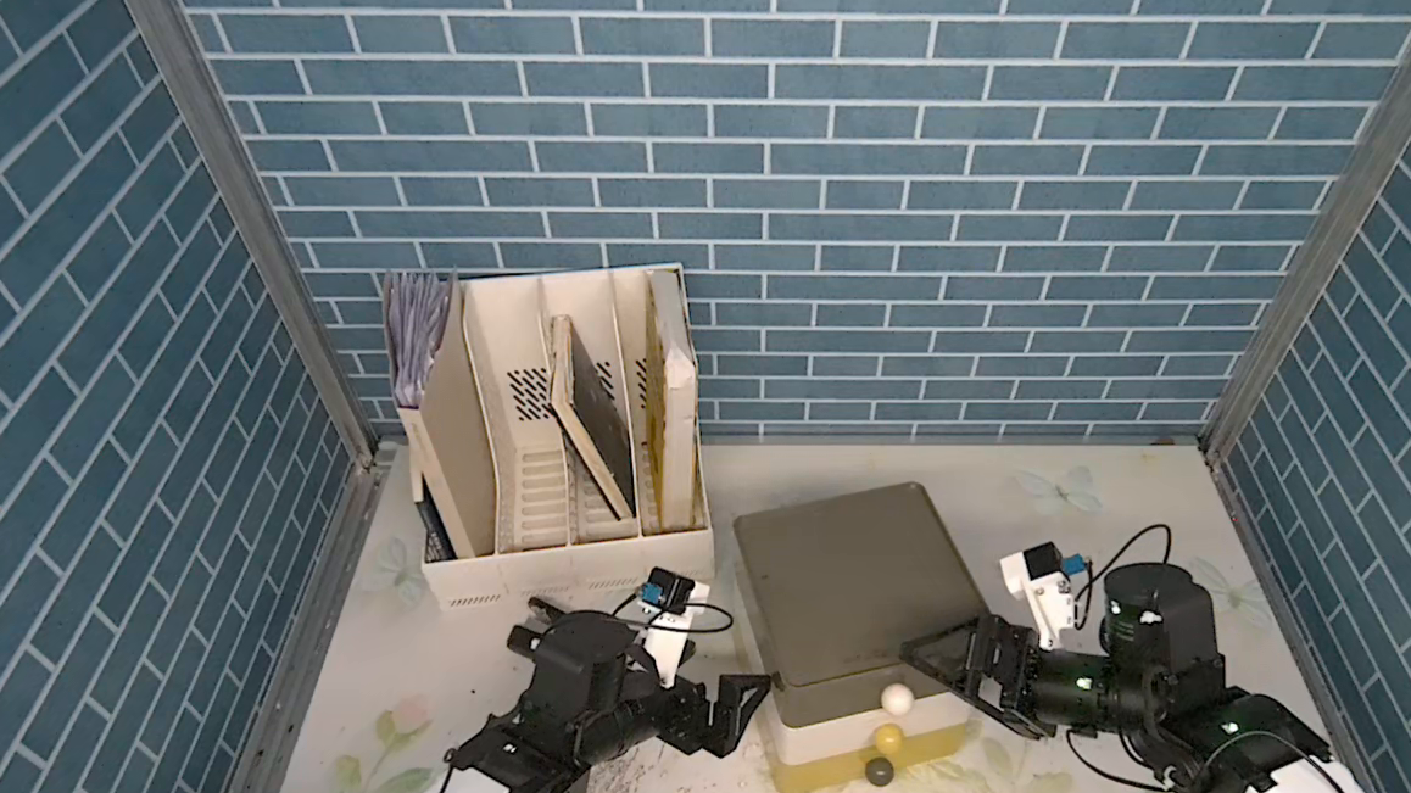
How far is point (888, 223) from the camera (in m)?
1.016
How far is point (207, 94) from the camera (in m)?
0.881
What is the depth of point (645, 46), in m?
0.870
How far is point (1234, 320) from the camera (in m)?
1.125
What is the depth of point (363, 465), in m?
1.263
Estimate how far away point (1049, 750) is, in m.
0.954
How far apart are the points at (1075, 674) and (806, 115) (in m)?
0.620
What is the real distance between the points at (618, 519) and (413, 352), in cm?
34.0
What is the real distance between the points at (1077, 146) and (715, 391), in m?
0.519
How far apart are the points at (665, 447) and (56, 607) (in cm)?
56.1
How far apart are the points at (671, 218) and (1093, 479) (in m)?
0.647
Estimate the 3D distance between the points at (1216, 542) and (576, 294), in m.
0.854
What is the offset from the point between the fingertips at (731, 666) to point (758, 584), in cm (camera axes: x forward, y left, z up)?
-0.3, -2.5, 7.7
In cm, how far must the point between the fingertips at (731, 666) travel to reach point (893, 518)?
21.6
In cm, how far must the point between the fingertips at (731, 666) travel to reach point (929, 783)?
25.9
